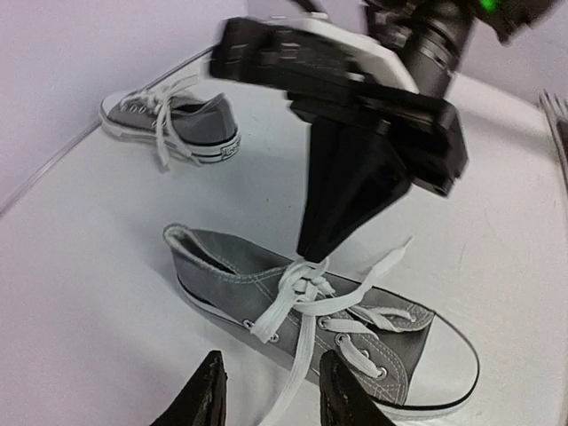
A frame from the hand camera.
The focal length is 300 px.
i need the depth for point (389,288)
Measure in centimetres. Number only.

24

Is it the case that point (146,287) is closer to the camera than point (356,382)? Answer yes or no.

No

What is the distance between the camera and point (69,56), in centimetres? Number only.

37

is point (440,355) closer than 10 cm to the camera
Answer yes or no.

No

Is point (515,184) nearer to the camera than point (315,405), or the other way round?

point (315,405)

